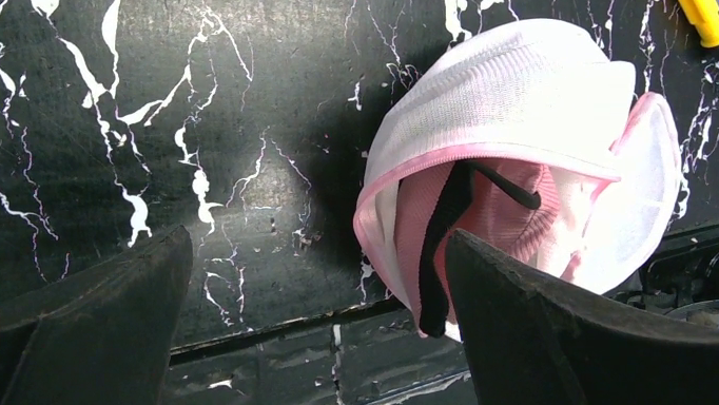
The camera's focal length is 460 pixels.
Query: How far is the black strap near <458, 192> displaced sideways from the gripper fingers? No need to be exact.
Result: Right 6 centimetres
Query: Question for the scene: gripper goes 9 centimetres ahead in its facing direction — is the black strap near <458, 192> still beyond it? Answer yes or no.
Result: No
